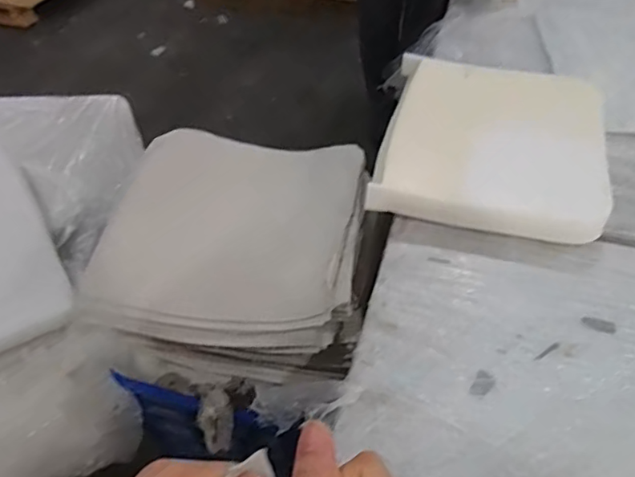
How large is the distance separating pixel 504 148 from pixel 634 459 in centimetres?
59.3

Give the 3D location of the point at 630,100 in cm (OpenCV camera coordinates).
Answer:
(69.7, -30.6, 116.4)

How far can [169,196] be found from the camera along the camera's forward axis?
3.654ft

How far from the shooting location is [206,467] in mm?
309

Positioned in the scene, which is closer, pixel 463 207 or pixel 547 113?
pixel 463 207

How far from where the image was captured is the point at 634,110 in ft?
3.74

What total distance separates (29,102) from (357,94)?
115.6cm

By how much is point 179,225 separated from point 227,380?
320 mm

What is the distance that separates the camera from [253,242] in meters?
1.05

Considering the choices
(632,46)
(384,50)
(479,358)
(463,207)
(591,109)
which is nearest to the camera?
(479,358)

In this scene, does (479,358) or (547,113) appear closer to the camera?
(479,358)

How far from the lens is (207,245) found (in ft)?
3.41

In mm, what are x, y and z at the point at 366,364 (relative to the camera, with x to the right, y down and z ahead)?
(72, 187, 800)

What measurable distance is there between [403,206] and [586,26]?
864 millimetres

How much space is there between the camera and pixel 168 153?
1.20 meters

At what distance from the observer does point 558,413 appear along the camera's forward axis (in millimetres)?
721

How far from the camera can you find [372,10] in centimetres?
183.1

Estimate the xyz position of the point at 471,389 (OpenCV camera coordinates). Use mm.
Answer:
(220, 216, 765)

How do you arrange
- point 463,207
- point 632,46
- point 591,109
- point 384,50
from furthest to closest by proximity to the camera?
point 384,50 → point 632,46 → point 591,109 → point 463,207

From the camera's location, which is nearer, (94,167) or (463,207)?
(463,207)

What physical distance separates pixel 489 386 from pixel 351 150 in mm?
630

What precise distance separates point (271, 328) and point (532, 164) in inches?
22.68

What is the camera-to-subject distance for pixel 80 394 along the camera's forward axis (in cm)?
108.9
